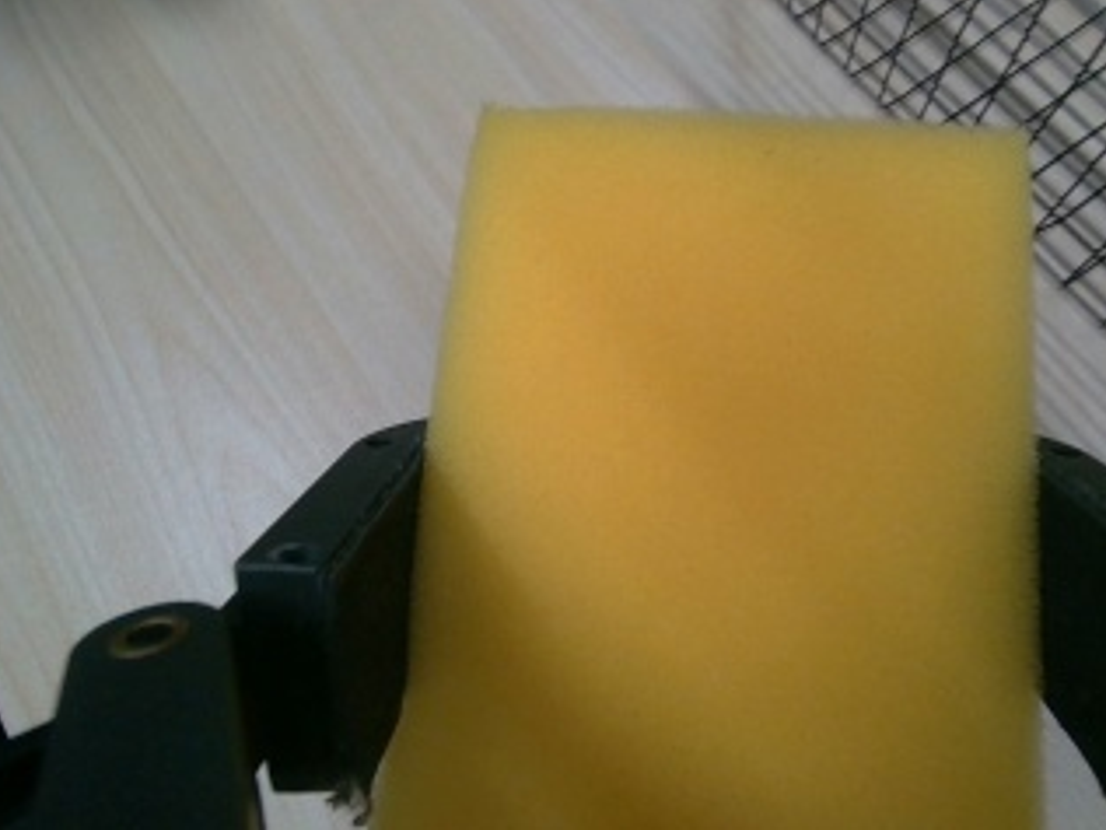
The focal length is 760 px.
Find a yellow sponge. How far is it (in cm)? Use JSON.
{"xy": [733, 478], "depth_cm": 8.2}
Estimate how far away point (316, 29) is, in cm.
22.4
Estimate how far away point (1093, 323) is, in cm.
18.1
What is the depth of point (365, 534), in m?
0.071
